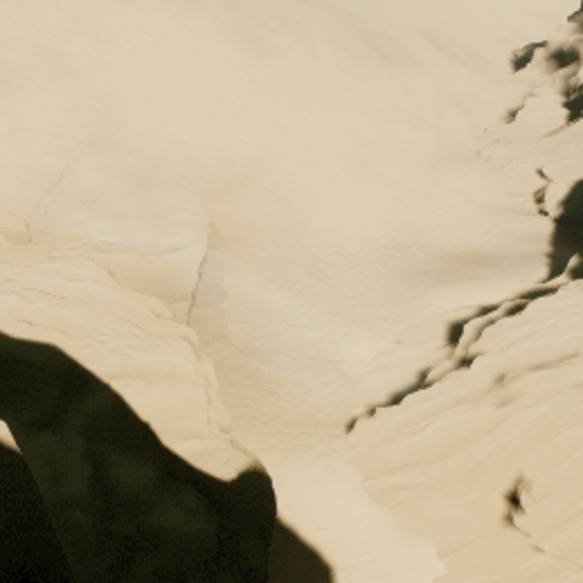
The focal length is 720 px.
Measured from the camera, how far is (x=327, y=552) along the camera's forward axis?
29.5 m

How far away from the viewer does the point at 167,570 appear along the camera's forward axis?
1766cm

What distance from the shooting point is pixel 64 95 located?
4183 cm

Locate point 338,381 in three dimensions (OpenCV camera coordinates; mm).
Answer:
(2249, 4402, 35318)

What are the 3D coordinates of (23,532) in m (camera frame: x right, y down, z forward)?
(-1.02, 0.92, 2.69)

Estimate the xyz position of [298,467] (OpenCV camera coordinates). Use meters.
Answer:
(0.24, 7.57, 31.03)

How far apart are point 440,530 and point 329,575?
16.4 feet

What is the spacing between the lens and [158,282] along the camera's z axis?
33.8 metres

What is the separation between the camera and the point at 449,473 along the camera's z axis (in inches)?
1207

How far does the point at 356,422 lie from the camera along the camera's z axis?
108ft

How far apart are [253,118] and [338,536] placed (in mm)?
28428

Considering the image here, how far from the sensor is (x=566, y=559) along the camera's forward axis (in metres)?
27.8

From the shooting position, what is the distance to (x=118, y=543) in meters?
17.0

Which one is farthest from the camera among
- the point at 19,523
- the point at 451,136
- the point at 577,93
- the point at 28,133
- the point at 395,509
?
the point at 577,93

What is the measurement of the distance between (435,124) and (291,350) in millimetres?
32380

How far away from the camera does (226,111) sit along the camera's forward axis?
154 ft

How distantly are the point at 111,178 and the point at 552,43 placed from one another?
6299 centimetres

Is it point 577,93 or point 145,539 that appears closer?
point 145,539

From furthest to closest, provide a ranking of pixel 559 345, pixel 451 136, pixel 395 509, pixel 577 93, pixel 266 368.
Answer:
pixel 577 93
pixel 451 136
pixel 266 368
pixel 559 345
pixel 395 509

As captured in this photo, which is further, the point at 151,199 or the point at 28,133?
the point at 28,133

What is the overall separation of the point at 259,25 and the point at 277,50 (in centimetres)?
353

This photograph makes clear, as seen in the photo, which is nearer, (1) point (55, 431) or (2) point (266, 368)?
(1) point (55, 431)

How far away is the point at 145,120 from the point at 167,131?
1.50 metres
